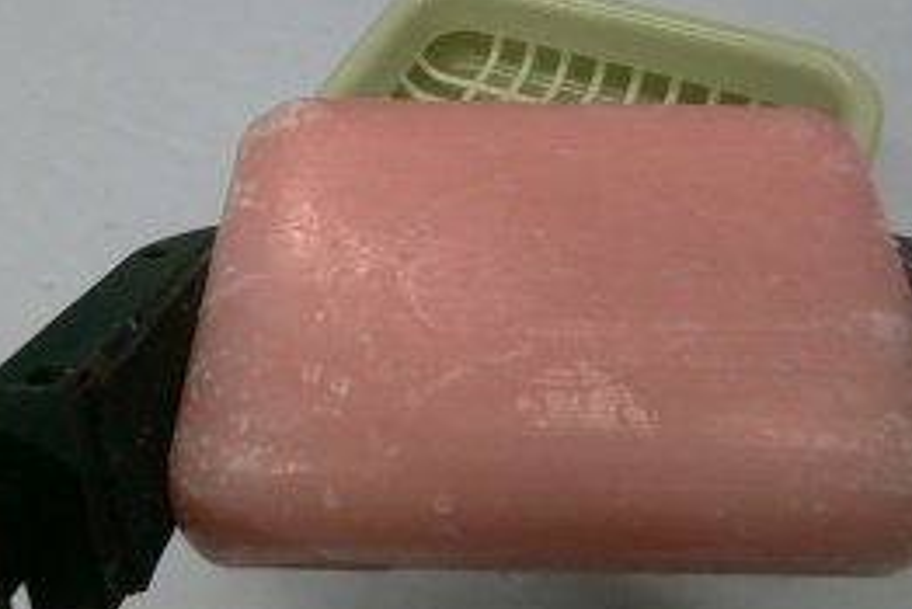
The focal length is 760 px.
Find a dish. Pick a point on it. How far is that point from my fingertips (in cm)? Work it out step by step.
Where the fingertips would meet: pixel (539, 287), depth ~ 11.2 cm
Dish: pixel (767, 71), depth ~ 17.5 cm
Forward = object depth - fingertip depth = 17.5 - 11.2 = 6.3 cm
Right of the fingertips ~ 5.8 cm
Down from the fingertips ~ -4.6 cm
Straight-line distance = sqrt(forward**2 + right**2 + down**2) = sqrt(6.3**2 + 5.8**2 + (-4.6)**2) = 9.7 cm
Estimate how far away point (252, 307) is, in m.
0.073
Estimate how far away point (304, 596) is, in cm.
14.7
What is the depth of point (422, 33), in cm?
20.1
